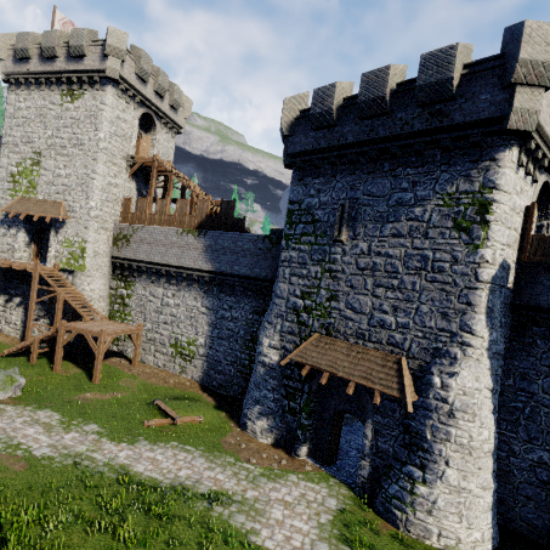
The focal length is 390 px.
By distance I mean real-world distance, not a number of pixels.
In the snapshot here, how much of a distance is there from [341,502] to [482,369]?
7.15m

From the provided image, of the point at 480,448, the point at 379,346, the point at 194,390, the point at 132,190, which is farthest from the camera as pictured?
the point at 132,190

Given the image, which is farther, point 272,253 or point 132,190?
point 132,190

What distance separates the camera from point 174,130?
35.9 meters

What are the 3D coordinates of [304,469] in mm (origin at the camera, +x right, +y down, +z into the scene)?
(1236, 8505, 16833)

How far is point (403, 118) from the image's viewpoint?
620 inches

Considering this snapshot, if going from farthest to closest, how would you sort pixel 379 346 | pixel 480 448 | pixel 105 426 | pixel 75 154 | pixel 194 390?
pixel 75 154
pixel 194 390
pixel 105 426
pixel 379 346
pixel 480 448

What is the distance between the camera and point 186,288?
26275 millimetres

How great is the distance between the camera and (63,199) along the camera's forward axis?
28.1 meters

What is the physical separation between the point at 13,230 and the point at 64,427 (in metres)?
19.6

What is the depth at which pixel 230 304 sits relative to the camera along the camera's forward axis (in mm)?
24424

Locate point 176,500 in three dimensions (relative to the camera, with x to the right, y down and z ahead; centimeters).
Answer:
(-342, 781, 1299)

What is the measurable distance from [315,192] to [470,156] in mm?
6919

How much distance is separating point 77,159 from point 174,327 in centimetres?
1434

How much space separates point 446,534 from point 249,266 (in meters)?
15.5

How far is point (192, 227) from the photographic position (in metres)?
26.6

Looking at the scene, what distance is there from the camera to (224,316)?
24.6 meters

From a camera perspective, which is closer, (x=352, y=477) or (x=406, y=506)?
(x=406, y=506)

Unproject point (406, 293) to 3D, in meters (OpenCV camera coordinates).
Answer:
(5.03, 0.73, 15.39)

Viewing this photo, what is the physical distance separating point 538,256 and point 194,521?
49.5 feet

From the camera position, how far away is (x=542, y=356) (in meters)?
15.0

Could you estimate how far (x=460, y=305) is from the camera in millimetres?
13994

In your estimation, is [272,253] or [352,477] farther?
[272,253]
